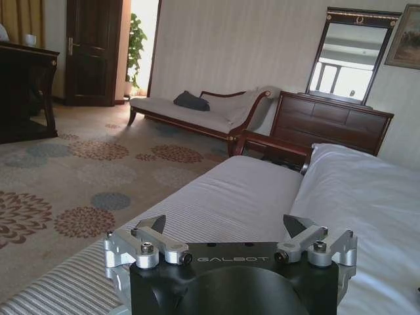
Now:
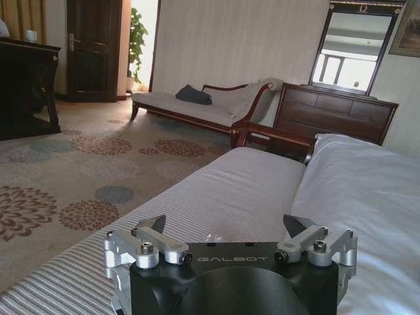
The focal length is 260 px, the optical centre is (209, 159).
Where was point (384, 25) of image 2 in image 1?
[379, 36]
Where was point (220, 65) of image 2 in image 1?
[219, 72]
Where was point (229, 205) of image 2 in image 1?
[226, 215]
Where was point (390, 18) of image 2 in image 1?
[385, 29]
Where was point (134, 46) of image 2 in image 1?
[133, 51]
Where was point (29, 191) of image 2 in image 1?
[24, 197]
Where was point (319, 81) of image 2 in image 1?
[316, 89]
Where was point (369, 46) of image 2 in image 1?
[365, 56]
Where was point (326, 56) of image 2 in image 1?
[323, 64]
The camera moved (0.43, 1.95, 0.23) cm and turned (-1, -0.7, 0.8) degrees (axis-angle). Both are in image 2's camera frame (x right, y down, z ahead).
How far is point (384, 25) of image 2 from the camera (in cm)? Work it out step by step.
Match in image 1: (379, 36)
Lens distortion: small
Without the rotation = (379, 36) rotated by (1, 0.7, -0.8) degrees = (383, 27)
Shift in y = 27 - 25 = 2 px, too small to triangulate
Estimated depth ≈ 267.1 cm
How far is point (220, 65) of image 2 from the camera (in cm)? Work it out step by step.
Match in image 1: (219, 72)
Lens distortion: small
Without the rotation = (219, 72) rotated by (1, 0.7, -0.8) degrees = (221, 67)
Shift in y = 67 - 65 = 2 px, too small to triangulate
Estimated depth ≈ 348.3 cm
